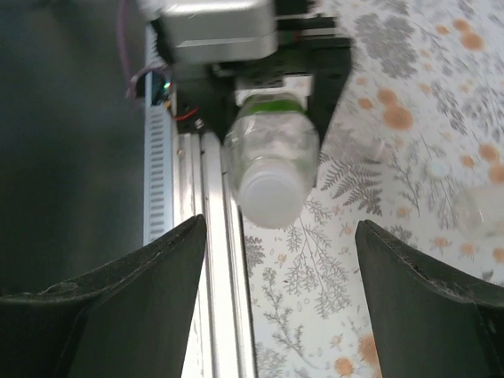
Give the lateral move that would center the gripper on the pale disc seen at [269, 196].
left by 0.2 inches
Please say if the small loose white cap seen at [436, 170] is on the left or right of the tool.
right
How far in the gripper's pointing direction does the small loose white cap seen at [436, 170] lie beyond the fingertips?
roughly 10.2 inches
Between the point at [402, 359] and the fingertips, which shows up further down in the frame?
the point at [402, 359]
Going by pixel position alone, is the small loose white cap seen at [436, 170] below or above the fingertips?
above
